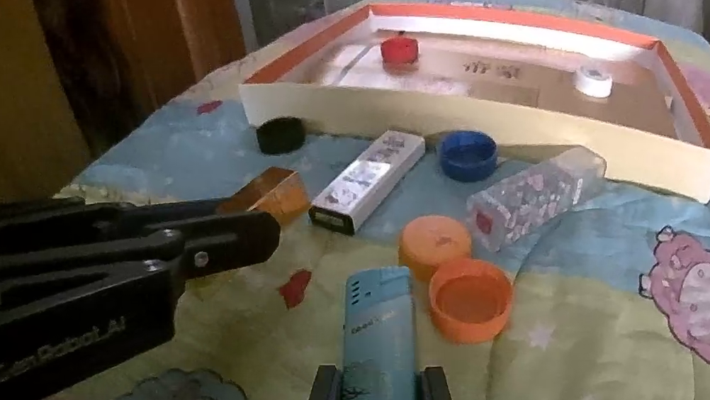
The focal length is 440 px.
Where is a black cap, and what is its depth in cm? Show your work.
Pixel: (283, 133)
Endpoints: (257, 140), (305, 130)
Size in the image = √((305 − 257)² + (140 − 130)²) = 49 px
Actual size ≈ 2.9 cm
Depth = focal length × actual size / size in the image = 440 × 2.9 / 49 = 26.0 cm
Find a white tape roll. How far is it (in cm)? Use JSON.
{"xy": [590, 82], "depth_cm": 27.0}
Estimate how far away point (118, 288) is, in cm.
7.6
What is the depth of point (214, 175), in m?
0.240
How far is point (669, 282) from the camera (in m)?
0.161
